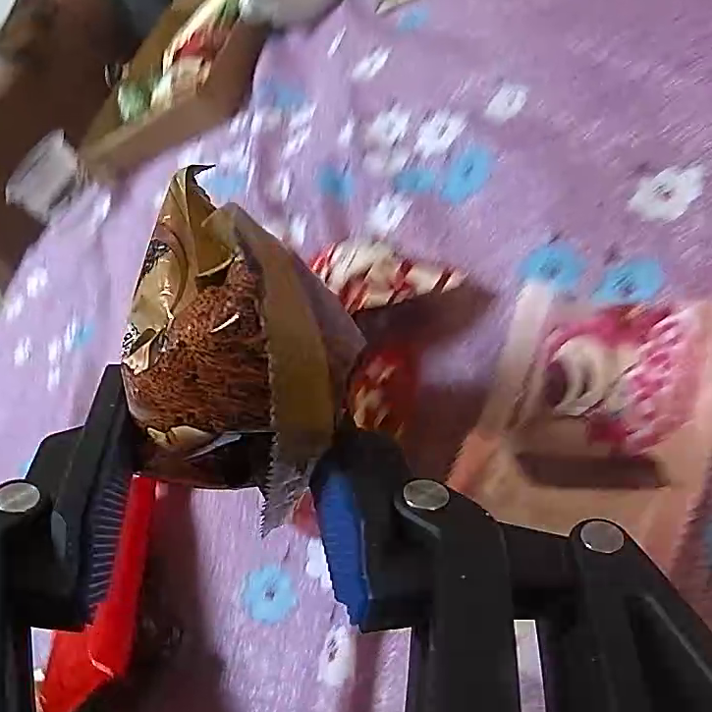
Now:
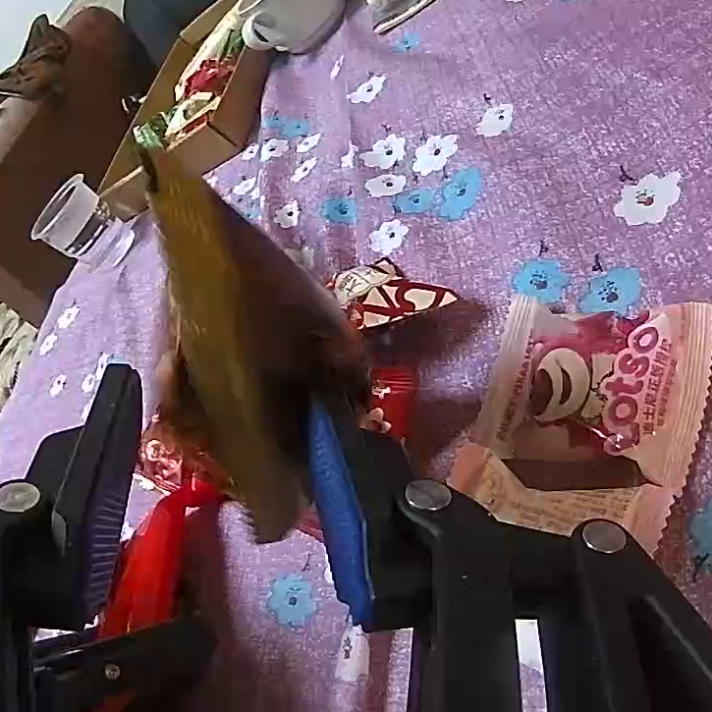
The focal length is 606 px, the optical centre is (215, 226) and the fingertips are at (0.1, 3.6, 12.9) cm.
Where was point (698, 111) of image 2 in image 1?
out of view
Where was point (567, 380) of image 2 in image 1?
[585, 372]
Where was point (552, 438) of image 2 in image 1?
[567, 432]
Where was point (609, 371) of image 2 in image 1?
[630, 365]
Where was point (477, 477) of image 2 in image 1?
[482, 472]
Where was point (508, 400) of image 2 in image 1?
[516, 391]
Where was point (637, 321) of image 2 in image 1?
[660, 315]
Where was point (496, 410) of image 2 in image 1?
[502, 401]
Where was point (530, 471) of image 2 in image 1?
[543, 467]
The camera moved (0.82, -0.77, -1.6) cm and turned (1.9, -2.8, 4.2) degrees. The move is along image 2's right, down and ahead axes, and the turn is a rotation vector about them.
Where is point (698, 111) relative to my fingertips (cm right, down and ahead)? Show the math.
In image 1: out of view, so can't triangulate
Estimated depth: about 16.4 cm
Right of the camera: about 17.5 cm
Down from the camera: about -4.2 cm
Offset = (right, down, depth) - fingertips = (17.5, -4.2, 16.4) - (0.1, 3.6, 12.9) = (17.4, -7.8, 3.5) cm
Between the fingers? no
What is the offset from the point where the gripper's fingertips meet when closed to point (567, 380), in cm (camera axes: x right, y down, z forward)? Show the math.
In image 1: (585, 372)
Lens distortion: too large to triangulate
Estimated depth: about 14.4 cm
Right of the camera: about 9.8 cm
Down from the camera: about 4.3 cm
Offset = (right, down, depth) - fingertips = (9.8, 4.3, 14.4) - (0.1, 3.6, 12.9) = (9.7, 0.7, 1.5) cm
Between the fingers? no
